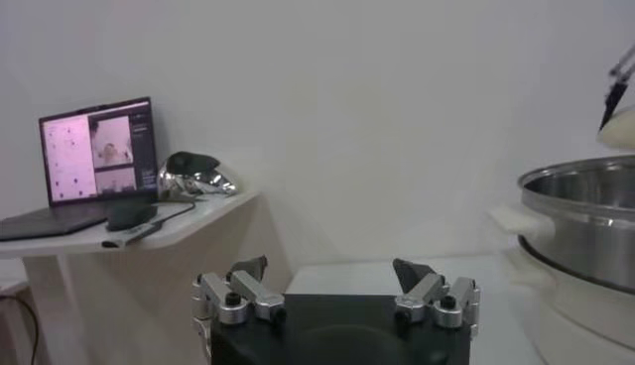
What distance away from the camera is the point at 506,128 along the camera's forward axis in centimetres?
67.2

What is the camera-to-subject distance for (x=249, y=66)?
75.8 cm

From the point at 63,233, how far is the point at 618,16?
1.078m

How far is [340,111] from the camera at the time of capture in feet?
2.406

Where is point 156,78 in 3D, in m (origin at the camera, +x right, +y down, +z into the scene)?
(-0.407, -0.263, 0.811)

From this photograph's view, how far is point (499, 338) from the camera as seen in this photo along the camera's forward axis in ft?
1.505

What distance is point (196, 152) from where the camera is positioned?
2.692 feet

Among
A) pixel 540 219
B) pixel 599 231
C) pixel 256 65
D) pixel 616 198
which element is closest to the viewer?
pixel 599 231

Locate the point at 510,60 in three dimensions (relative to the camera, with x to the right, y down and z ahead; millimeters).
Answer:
(385, -249, 650)

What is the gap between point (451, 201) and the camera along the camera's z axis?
2.350 feet

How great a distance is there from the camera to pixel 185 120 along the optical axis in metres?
0.814

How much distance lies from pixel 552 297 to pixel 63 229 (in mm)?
739

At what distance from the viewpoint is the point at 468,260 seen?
696 mm

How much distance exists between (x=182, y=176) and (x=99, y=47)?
0.428m

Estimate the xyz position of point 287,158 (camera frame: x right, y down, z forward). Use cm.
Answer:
(-7.5, -6.2, 77.6)

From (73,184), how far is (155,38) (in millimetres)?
436

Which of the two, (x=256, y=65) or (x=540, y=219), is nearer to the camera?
(x=540, y=219)

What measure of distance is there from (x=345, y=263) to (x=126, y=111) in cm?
65.5

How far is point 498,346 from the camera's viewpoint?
44.5 cm

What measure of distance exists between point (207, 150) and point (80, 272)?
56.2cm

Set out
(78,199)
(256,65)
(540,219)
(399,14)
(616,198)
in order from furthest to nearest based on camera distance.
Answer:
(78,199) → (256,65) → (399,14) → (616,198) → (540,219)

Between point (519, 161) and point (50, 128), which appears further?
point (50, 128)

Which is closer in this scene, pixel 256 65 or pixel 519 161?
pixel 519 161
